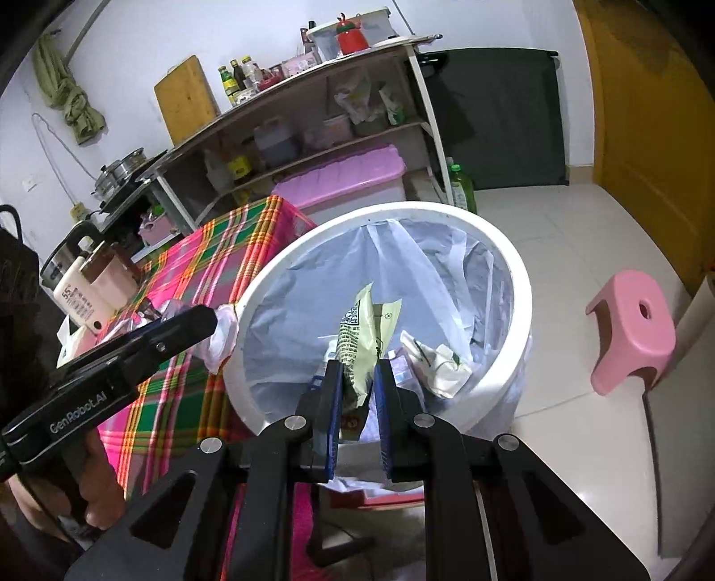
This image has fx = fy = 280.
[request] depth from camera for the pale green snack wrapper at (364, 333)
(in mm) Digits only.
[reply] 133
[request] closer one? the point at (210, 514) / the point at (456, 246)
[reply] point at (210, 514)
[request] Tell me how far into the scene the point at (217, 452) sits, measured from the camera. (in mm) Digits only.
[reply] 61
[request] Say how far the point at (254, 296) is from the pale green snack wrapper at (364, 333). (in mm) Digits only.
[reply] 157
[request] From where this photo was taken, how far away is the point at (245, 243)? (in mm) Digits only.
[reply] 347
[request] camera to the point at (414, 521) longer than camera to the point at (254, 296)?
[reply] Yes
